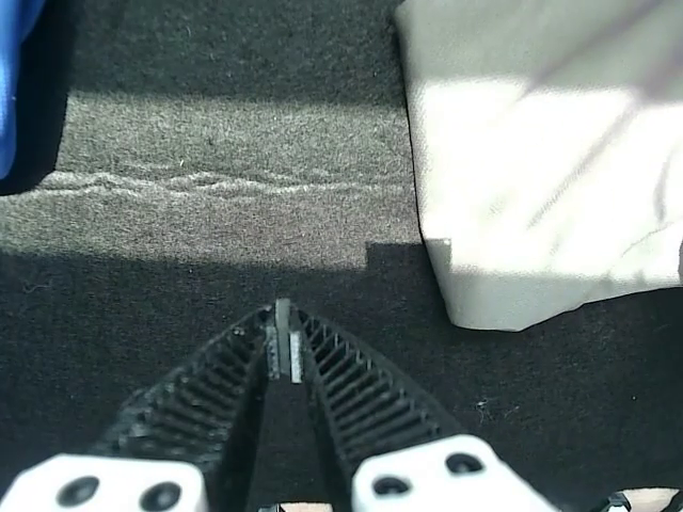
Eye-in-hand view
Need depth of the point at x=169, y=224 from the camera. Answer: 23 cm
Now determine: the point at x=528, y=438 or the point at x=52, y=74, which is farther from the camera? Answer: The point at x=528, y=438
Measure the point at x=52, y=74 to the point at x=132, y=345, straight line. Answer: 13 cm
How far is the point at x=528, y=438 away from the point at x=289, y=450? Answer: 13 cm
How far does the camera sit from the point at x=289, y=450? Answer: 27 cm
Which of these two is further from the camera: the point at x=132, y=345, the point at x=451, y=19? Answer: The point at x=132, y=345
